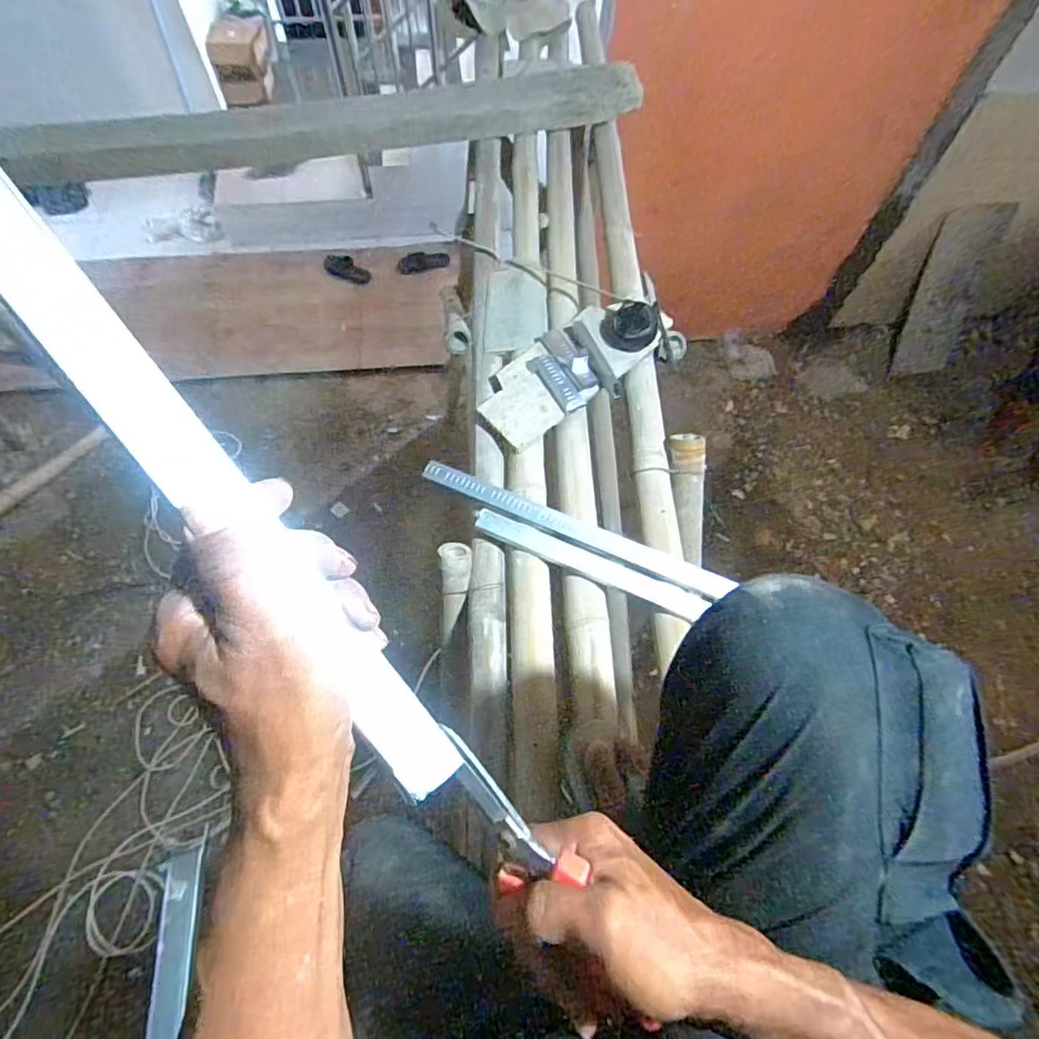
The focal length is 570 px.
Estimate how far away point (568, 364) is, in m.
0.852
